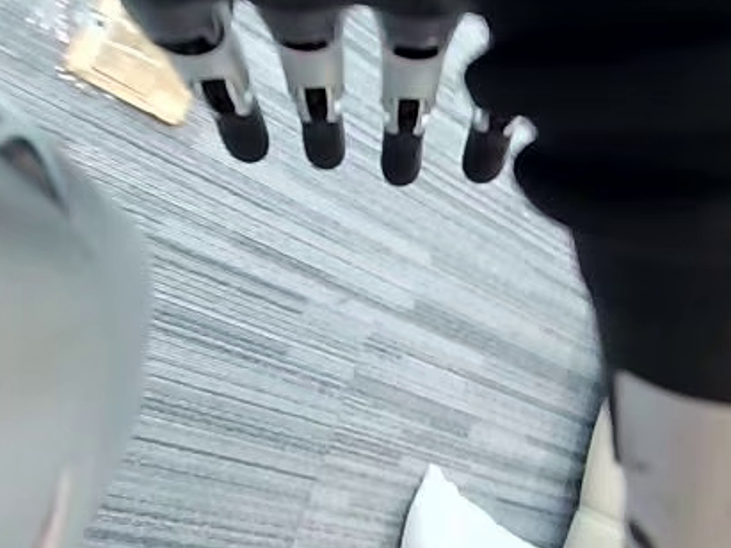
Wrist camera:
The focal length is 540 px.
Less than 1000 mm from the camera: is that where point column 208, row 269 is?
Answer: Yes.
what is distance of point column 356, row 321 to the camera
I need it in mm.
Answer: 642 mm.
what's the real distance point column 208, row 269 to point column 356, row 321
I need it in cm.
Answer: 17.9 cm.
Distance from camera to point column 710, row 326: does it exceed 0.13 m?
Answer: No.
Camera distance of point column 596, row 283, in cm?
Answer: 7.0 cm.
